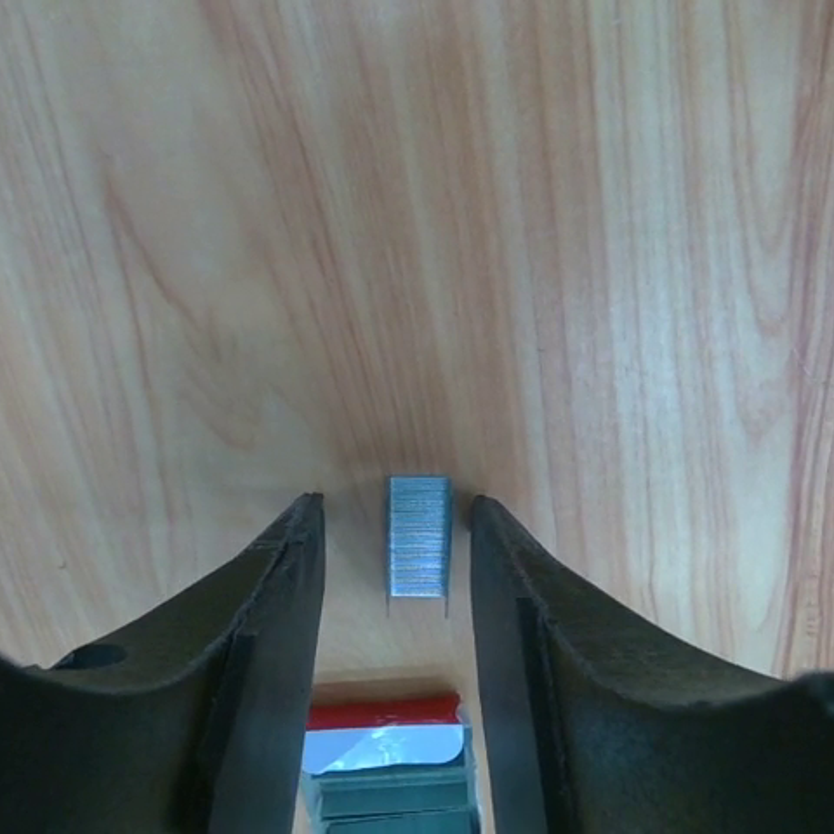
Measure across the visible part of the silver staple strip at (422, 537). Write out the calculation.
Physical size ~ 1.3 cm
Edges: (386, 537), (450, 537)
Size in pixels = 450 - 386 = 64 px
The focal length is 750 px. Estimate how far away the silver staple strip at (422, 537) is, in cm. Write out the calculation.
Distance from the camera = focal length * physical size / size in pixels = 750 * 1.3 / 64 = 15.2 cm
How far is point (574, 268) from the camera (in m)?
0.131
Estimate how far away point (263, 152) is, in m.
0.125
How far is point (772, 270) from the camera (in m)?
0.130
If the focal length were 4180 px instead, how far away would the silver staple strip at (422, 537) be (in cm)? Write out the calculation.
Distance from the camera = focal length * physical size / size in pixels = 4180 * 1.3 / 64 = 84.9 cm
